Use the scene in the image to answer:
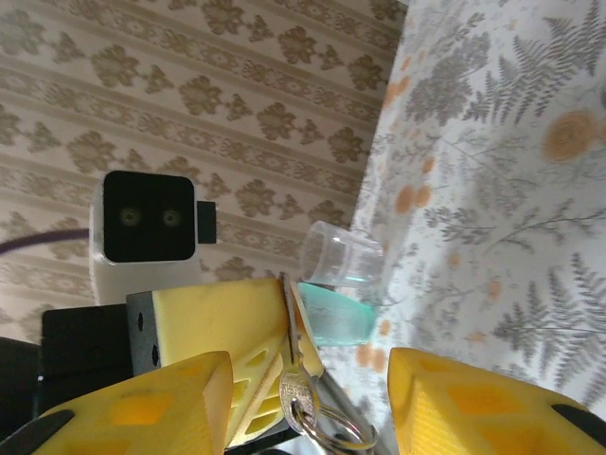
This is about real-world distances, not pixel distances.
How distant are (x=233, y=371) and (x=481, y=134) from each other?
0.361 meters

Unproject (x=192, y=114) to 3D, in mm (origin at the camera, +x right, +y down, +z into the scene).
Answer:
(-190, -189, 619)

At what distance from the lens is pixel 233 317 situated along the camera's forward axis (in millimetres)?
98

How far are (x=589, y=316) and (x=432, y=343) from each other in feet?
0.502

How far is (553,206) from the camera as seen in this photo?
0.274 m

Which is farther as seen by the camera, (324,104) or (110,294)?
(324,104)

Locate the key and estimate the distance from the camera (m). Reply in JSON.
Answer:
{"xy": [292, 387], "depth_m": 0.106}

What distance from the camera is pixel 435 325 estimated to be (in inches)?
14.35

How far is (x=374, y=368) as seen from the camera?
1.467ft

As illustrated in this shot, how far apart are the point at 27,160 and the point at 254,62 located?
1.284 feet

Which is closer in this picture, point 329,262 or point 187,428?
point 187,428

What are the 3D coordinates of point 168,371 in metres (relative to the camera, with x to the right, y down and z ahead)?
(-0.029, 0.031, 0.078)

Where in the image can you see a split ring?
[325, 438]

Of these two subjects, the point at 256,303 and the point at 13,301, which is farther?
the point at 13,301

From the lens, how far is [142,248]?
0.164 m

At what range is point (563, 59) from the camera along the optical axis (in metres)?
0.298

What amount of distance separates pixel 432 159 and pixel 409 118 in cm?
10.7

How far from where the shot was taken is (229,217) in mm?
645

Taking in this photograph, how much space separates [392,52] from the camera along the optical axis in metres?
0.708
